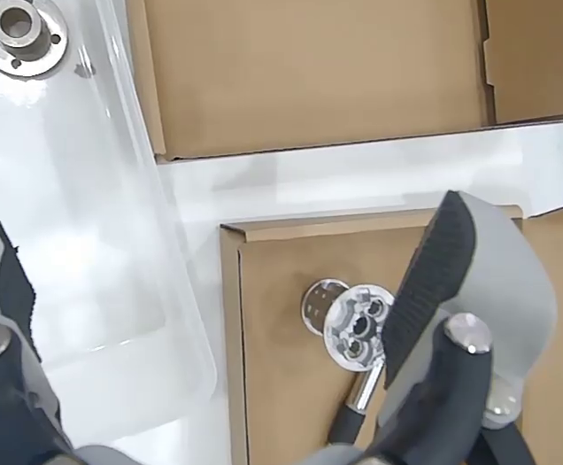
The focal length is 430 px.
- How far is the flanged hub seen at [19, 33] to the spoked disc seen at [357, 322] in meters? A rough figure will do.
- 0.29 meters
- how far away is the spoked disc seen at [357, 322] from the camera in this shot
Measure in meters. A rough figure will do.
- 0.29 meters
- Which one is closer to the lens, point [51, 357] or the flanged hub seen at [19, 33], in this image?
- the flanged hub seen at [19, 33]
- Is point [295, 178] set back farther from the camera than point [17, 239]? Write 1 for yes and 0 for no.
- 1
- Kindly provide the distance between point [247, 176] and point [17, 239]. Measure in meters. A rough figure will do.
- 0.16 meters
- camera to point [210, 172] distance pls
Measure in meters. A rough figure will do.
- 0.30 meters
- depth check: point [463, 122] vs point [247, 176], which is farther
- point [463, 122]
- Tell me how far into the scene point [321, 105] sits, measured from the camera. Measure in meters. A rough figure will do.
- 0.32 meters
